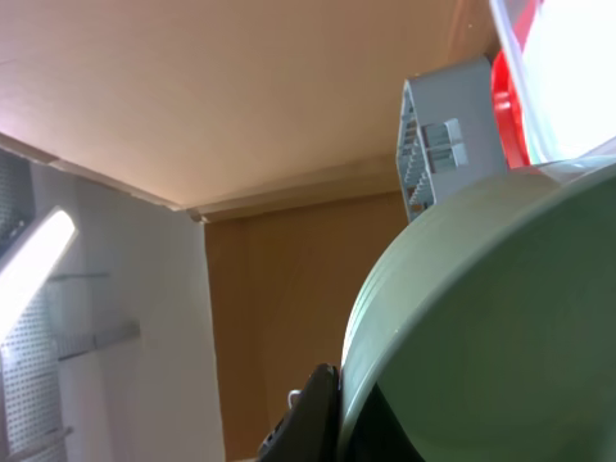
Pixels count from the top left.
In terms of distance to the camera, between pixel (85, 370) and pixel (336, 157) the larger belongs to pixel (85, 370).
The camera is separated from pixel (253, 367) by 1.39 m.
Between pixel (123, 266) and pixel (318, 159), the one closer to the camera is pixel (318, 159).
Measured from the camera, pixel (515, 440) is 0.13 m away.
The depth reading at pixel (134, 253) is 3.28 m.
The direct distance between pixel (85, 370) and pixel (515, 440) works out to 3.42 m.
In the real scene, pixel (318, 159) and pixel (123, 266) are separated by 2.68 m, point to point.
